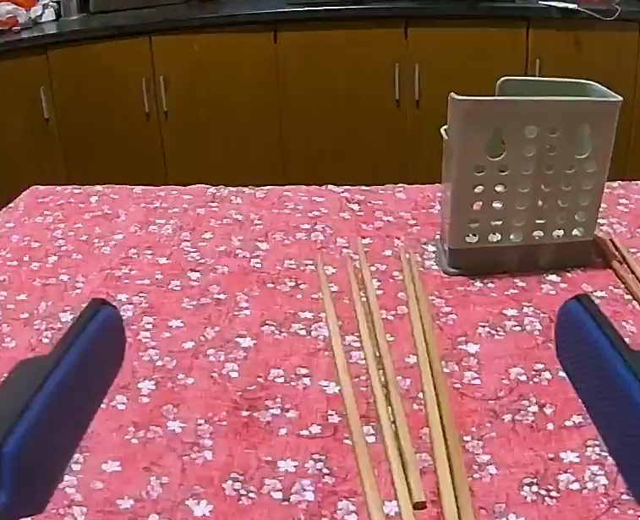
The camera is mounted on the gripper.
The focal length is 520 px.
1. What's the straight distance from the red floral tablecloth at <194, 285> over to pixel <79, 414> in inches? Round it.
approx. 13 inches
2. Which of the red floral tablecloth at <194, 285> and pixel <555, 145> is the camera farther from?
the red floral tablecloth at <194, 285>
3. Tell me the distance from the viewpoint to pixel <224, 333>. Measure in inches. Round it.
approx. 14 inches
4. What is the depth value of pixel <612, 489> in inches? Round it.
approx. 9 inches
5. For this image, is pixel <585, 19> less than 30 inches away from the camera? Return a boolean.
false
